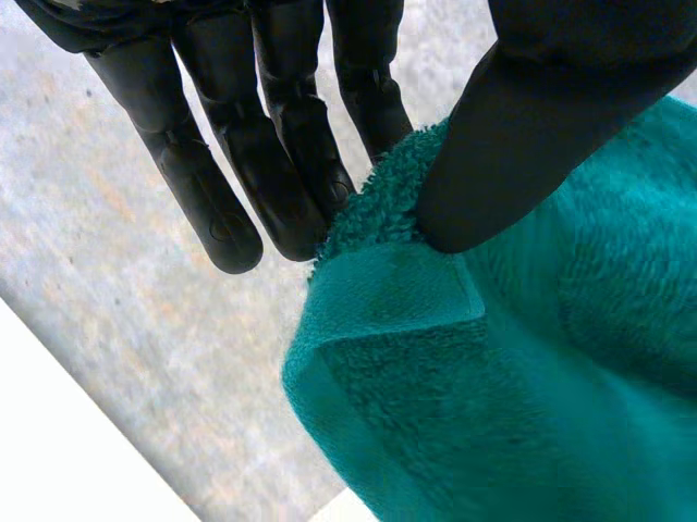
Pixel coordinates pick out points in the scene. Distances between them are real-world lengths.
Measured point to point, pixel (303,476) and pixel (253,465) are 8.3 cm apart.
The z-distance from the camera to pixel (125,350) is 66.2 cm.
Pixel (35,57) appears at a camera distance of 64.0 cm.
The distance from the camera to pixel (49,95) comes out to 64.3 cm.
From the viewpoint of this photo, pixel (303,476) is 69.6 cm away.
Measured from the camera, pixel (269,457) is 69.0 cm away.
The straight-line distance between pixel (35,57) and pixel (125,350) is 46.7 cm.
